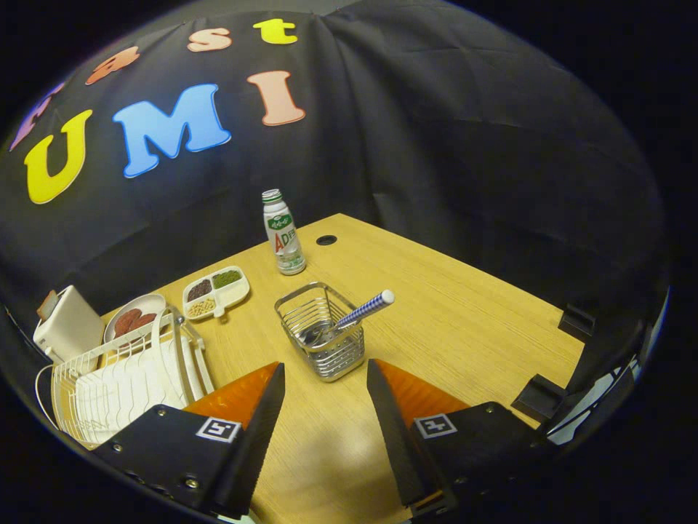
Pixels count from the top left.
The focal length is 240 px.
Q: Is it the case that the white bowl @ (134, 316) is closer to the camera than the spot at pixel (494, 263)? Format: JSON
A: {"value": true}
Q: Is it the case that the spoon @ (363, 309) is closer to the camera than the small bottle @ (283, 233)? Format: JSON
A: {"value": true}
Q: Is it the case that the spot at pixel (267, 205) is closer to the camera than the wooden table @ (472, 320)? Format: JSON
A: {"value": false}
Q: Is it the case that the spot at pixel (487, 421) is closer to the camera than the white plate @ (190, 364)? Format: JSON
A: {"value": true}
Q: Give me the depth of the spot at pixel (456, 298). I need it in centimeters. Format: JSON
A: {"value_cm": 37.8}
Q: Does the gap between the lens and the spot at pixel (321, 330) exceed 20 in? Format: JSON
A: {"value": false}
